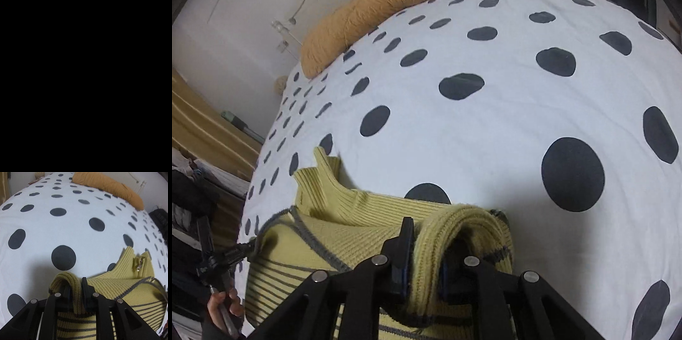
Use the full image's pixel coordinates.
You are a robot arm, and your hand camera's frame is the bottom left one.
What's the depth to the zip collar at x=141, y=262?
8.1 inches.
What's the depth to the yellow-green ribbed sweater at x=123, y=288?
5.4 inches.
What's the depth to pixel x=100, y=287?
5.3 inches.
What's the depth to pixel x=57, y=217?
9.1 inches.
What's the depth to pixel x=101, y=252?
8.5 inches.
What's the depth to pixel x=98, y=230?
9.9 inches.
